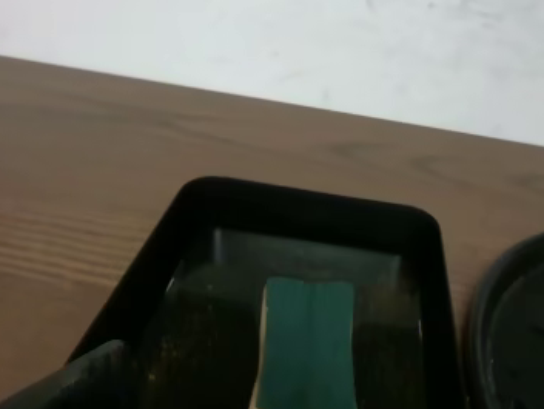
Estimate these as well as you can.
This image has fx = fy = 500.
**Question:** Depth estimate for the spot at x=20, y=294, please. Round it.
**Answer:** 34cm.

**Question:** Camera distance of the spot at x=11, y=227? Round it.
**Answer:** 39cm.

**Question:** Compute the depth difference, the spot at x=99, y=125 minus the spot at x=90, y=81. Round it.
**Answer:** -9cm.

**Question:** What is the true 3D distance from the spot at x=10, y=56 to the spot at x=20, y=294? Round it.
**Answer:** 45cm.

